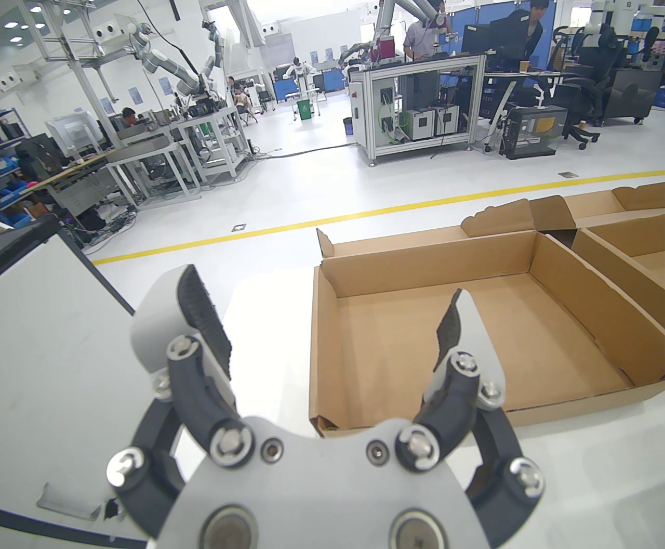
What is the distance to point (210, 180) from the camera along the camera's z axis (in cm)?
361.4

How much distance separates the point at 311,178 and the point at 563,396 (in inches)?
120.31

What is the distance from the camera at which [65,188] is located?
2.652 meters

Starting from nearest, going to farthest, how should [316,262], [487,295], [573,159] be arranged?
1. [487,295]
2. [316,262]
3. [573,159]

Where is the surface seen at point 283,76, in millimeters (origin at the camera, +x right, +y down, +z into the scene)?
(-942, -4647, 5522)

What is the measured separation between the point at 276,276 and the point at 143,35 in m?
3.935

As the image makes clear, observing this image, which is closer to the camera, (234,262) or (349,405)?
(349,405)

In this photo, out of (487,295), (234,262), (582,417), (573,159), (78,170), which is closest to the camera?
(582,417)

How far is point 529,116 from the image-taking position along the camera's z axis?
2245 millimetres

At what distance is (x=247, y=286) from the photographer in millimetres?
458

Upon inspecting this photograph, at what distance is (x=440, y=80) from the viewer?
3.186 metres

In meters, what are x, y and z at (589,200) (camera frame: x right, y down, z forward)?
(0.598, -0.175, 0.515)

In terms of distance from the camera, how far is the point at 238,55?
14.932 ft

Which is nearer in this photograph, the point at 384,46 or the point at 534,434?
the point at 534,434

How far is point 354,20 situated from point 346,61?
1600 mm

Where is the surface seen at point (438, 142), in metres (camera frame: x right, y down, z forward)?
(1.324, -1.576, 2.813)

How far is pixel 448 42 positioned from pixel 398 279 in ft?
11.643

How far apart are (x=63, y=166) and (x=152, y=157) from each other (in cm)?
104.3

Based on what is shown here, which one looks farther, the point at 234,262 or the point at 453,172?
the point at 453,172

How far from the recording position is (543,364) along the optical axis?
0.254 meters

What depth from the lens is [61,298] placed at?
0.376 meters

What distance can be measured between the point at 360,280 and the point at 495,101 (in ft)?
11.125

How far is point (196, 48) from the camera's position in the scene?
3607mm
